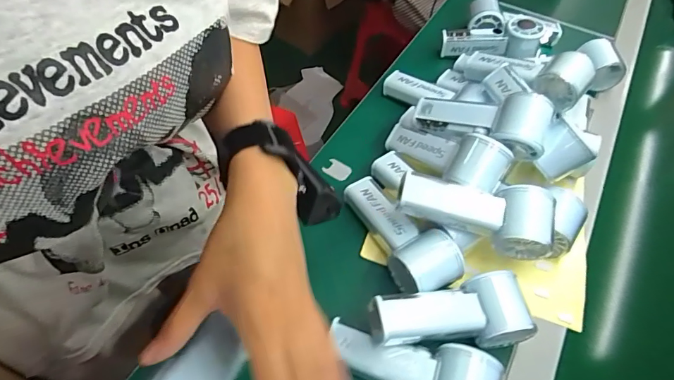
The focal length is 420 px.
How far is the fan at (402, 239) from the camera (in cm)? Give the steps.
Edges: (367, 176), (434, 290)
True size ≈ 14.4 cm
Size in the image = √((434 − 367)² + (290 − 176)²) = 132 px
Depth = focal length × true size ÷ size in the image = 420 × 14.4 ÷ 132 = 45.8 cm
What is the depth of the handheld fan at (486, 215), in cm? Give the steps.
Edges: (398, 206), (554, 224)
True size ≈ 16.4 cm
Size in the image = √((554 − 398)² + (224 − 206)²) = 157 px
Depth = focal length × true size ÷ size in the image = 420 × 16.4 ÷ 157 = 43.9 cm
